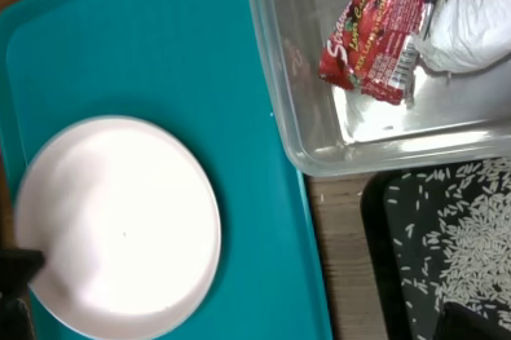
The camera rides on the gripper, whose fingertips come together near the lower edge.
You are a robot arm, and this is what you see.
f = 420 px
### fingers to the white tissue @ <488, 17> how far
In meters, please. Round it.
The white tissue @ <488, 17> is 0.22m away.

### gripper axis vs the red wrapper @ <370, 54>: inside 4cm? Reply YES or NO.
NO

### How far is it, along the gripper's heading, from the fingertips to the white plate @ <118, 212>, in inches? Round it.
Estimated 10in.

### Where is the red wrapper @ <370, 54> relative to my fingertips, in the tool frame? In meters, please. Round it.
The TCP reaches the red wrapper @ <370, 54> after a tool-frame translation of 0.09m to the right, 0.03m up and 0.21m forward.

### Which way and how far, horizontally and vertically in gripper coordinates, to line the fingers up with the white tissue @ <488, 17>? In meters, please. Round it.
The gripper should go 0.14m to the right and 0.05m up.

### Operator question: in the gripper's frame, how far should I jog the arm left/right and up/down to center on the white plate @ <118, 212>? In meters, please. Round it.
The in-plane displacement from the gripper axis to the white plate @ <118, 212> amounts to 0.11m to the left and 0.13m down.

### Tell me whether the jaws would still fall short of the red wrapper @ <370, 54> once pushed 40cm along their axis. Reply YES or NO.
NO

